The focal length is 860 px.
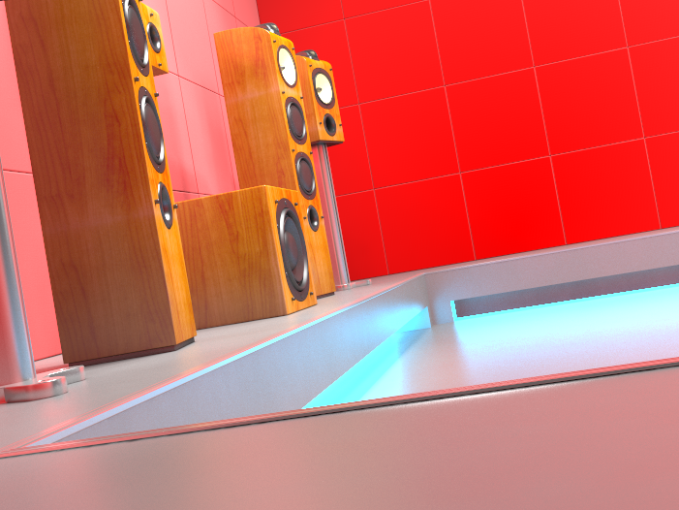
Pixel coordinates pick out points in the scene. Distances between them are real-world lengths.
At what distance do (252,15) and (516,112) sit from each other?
1.60 meters

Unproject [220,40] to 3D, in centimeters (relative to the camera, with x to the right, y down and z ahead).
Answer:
(-44, -80, 319)

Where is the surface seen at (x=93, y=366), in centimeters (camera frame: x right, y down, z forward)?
(-48, 22, 167)

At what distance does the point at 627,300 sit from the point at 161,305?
2547mm

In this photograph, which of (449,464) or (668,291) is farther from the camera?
(668,291)

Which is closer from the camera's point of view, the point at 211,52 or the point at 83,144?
the point at 83,144

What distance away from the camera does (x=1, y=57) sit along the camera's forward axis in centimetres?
229

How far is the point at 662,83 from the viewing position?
15.1 ft

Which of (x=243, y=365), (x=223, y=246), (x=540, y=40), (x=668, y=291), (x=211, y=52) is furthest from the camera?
(x=540, y=40)

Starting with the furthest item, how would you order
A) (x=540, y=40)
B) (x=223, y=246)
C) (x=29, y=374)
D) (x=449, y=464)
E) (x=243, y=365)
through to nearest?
(x=540, y=40) → (x=223, y=246) → (x=243, y=365) → (x=29, y=374) → (x=449, y=464)

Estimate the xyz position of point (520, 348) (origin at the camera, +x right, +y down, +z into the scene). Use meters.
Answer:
(0.58, 0.30, 2.74)

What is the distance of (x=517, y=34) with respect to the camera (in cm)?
475

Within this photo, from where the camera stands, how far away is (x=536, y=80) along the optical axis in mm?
4736

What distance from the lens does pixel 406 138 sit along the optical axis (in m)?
4.89

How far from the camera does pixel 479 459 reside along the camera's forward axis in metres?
0.46

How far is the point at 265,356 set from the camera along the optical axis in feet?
4.94

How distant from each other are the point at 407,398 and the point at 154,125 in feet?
4.14

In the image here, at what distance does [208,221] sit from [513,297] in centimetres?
222

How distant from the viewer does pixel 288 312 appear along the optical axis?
2.34 meters

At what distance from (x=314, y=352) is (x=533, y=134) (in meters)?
3.24

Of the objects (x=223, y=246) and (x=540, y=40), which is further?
(x=540, y=40)

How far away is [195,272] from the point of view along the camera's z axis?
238 cm

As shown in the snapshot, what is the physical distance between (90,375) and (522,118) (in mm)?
3728
